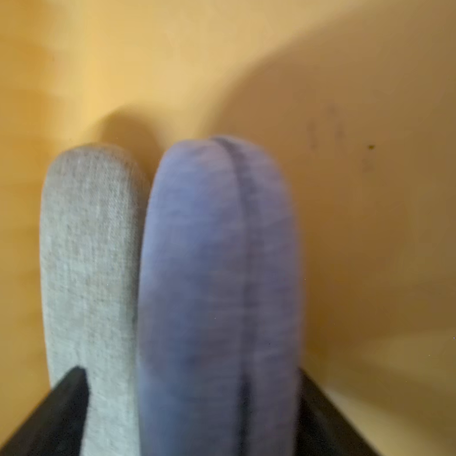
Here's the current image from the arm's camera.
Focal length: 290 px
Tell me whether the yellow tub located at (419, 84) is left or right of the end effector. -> Right
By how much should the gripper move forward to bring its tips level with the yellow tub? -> 2.4cm
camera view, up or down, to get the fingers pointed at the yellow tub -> Up
